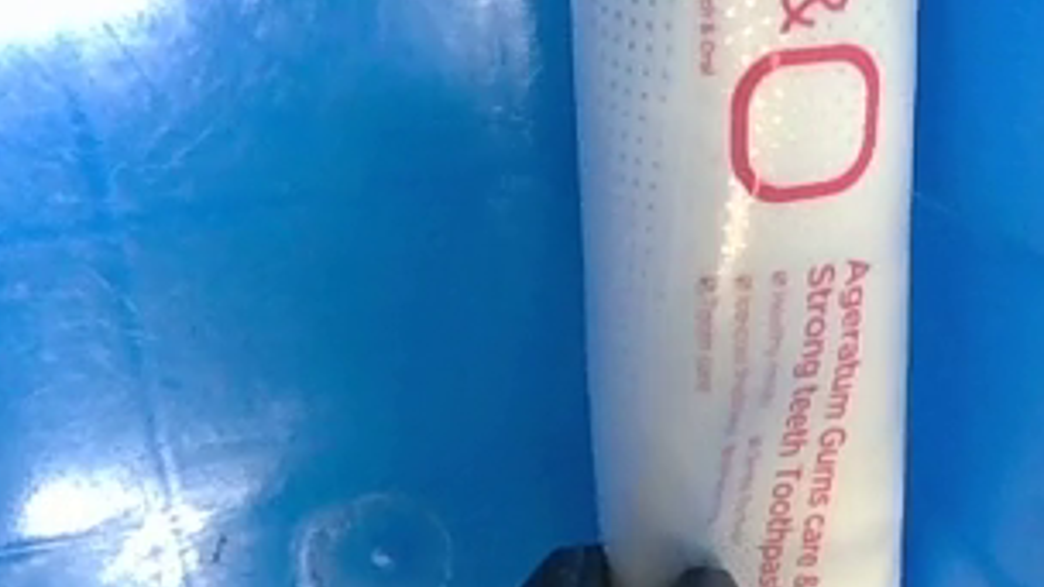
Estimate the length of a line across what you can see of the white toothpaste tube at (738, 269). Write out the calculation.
Actual size: about 3.1 cm
Edges: (588, 269), (908, 269)
Apparent size = 908 - 588 = 320 px
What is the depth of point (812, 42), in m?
0.115
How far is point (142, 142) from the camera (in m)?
0.133
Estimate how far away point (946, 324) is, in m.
0.146
